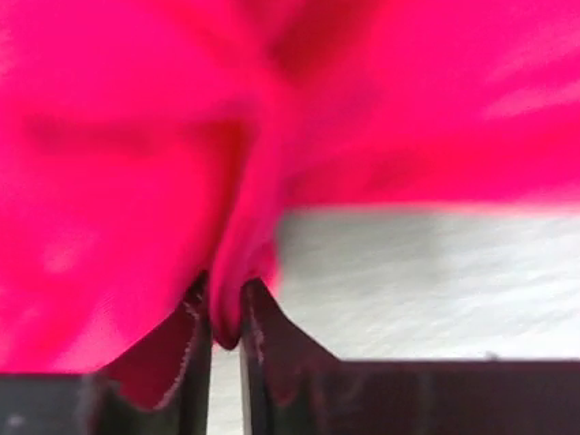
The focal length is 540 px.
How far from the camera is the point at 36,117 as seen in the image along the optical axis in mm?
139

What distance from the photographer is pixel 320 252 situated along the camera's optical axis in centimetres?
15.4

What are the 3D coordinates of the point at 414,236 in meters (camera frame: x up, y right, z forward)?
(-0.005, 0.033, 0.146)

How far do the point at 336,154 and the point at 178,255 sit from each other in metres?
0.05

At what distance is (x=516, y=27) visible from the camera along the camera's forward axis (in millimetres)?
116

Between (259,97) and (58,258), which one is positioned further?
(58,258)

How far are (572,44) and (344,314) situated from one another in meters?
0.09

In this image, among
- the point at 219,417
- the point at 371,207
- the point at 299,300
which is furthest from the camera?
the point at 219,417

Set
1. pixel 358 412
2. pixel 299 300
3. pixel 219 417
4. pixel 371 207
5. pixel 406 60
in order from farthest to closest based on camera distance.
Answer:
1. pixel 219 417
2. pixel 299 300
3. pixel 371 207
4. pixel 406 60
5. pixel 358 412

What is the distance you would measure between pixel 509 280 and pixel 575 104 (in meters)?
0.05

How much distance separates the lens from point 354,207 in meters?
0.14

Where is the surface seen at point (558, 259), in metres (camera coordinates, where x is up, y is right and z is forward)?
(-0.011, 0.068, 0.141)

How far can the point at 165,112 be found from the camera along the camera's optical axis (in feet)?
0.44

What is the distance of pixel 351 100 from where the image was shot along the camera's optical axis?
0.13 metres

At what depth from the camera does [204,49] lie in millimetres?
125

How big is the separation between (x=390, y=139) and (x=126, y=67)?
0.220 ft

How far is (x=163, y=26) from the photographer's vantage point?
0.406 feet

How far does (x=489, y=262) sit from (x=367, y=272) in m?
0.03

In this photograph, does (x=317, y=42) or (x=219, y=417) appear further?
(x=219, y=417)

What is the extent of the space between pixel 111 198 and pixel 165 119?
31 millimetres

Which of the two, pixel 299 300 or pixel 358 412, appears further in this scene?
pixel 299 300

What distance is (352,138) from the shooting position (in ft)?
0.43

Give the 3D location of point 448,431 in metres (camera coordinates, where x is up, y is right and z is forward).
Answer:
(-0.013, 0.009, 0.033)
